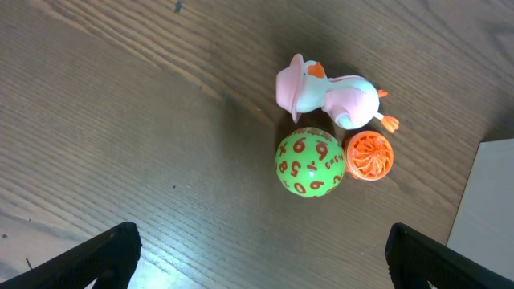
Question: In the image, going from the green ball to the duck, is the direction up or down?
Answer: up

Question: With the gripper camera view in mind, would the green ball be narrower than 3cm? (Y/N)
Answer: N.

Question: Does the duck have to shift right or left so it's in the horizontal middle of the photo?
Answer: left

